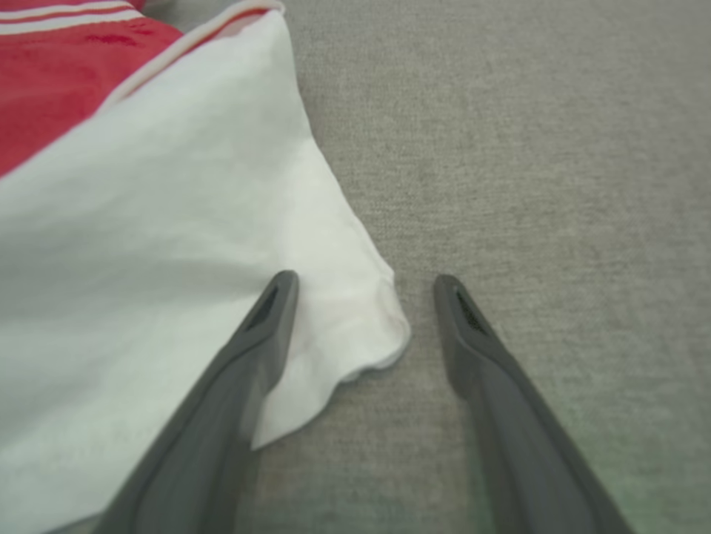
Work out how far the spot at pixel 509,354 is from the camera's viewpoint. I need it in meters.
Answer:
Around 0.078 m.
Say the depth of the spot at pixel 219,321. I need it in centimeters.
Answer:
About 9.0 cm from the camera.
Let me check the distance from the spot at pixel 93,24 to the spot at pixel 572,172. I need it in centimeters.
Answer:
roughly 18.7 cm
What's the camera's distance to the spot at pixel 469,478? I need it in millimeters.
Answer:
Roughly 72 mm.
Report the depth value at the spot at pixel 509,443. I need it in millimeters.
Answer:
Depth: 64 mm.
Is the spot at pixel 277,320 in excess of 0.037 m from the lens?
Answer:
yes
